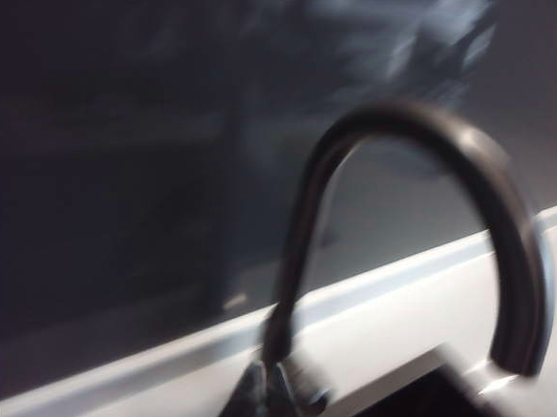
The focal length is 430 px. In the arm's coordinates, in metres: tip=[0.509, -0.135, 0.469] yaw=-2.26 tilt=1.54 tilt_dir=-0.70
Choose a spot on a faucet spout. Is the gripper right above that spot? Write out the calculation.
Faucet spout: pixel (459, 144)
Going straight down, the gripper lands: below the picture
Gap right in the picture ~ 0.074 m
Gap up in the picture ~ 0.121 m
Picture right, in the arm's axes = (cos(yaw), sin(yaw)) = (cos(-2.26), sin(-2.26)) = (-0.636, -0.772)
Picture up, in the arm's axes = (-sin(yaw), cos(yaw)) = (0.772, -0.636)
Move = gap right * picture right + gap up * picture up = 0.074 * (-0.636, -0.772) + 0.121 * (0.772, -0.636) = (0.046, -0.134) m
Goal = tip + move = (0.509, -0.135) + (0.046, -0.134) = (0.555, -0.269) m
Length of the move = sqrt(0.046**2 + (-0.134)**2) = 0.142 m
Lined up (within 0.02 m)? 0.142 >= 0.02, so no
